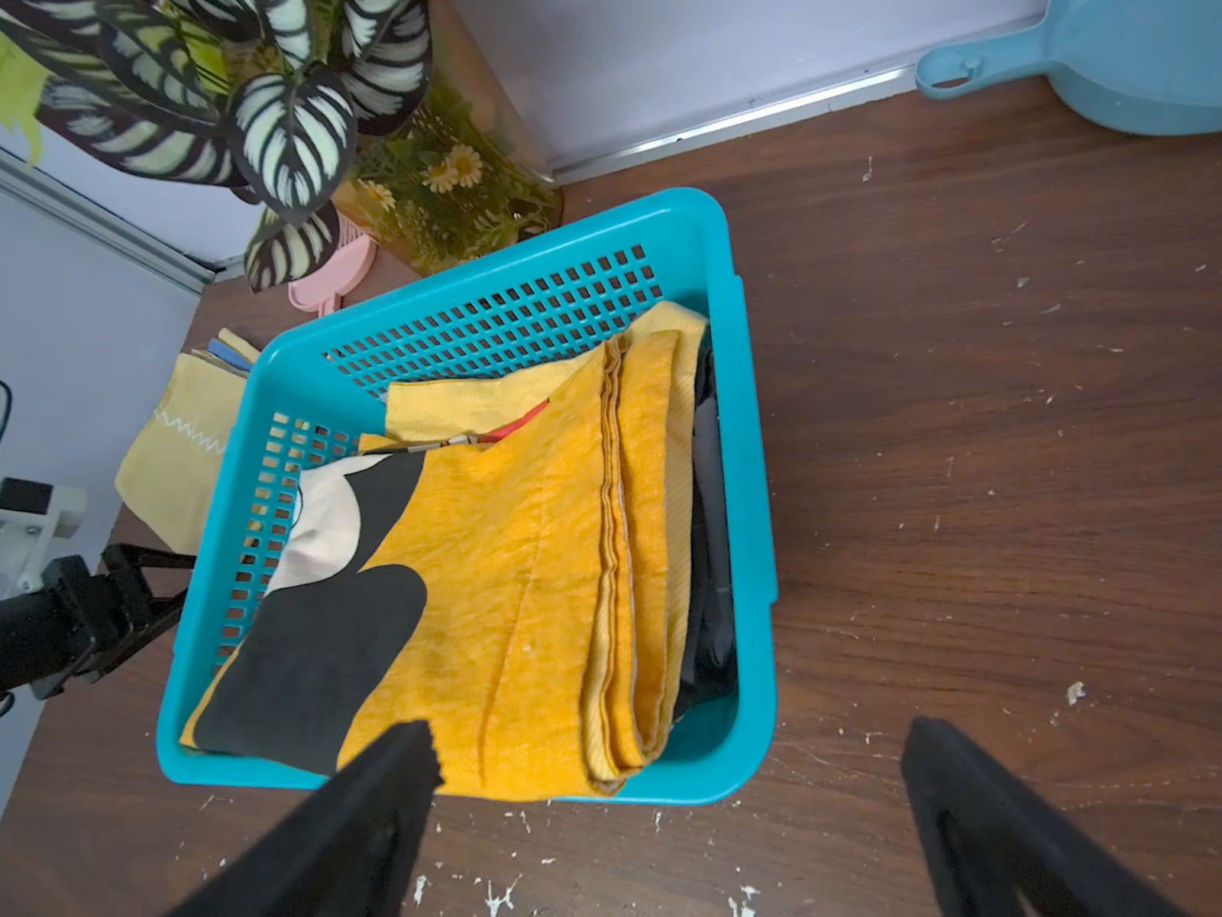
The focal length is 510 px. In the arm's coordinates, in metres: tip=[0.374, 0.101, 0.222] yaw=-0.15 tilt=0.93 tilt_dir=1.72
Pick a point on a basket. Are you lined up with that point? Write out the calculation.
Basket: at (525, 307)
Spot straight below the gripper: (743, 729)
Error right in the picture ≈ -0.123 m
Error up in the picture ≈ 0.219 m
Picture right, in the arm's axes = (cos(yaw), sin(yaw)) = (cos(-0.15), sin(-0.15)) = (0.989, -0.149)
Picture up, in the arm's axes = (-sin(yaw), cos(yaw)) = (0.149, 0.989)
Move = error right * picture right + error up * picture up = -0.123 * (0.989, -0.149) + 0.219 * (0.149, 0.989) = (-0.089, 0.235) m
Goal = tip + move = (0.374, 0.101) + (-0.089, 0.235) = (0.285, 0.336) m
Distance to move = sqrt((-0.089)^2 + 0.235^2) = 0.251 m
Lined up (within 0.02 m)? 0.251 >= 0.02, so no
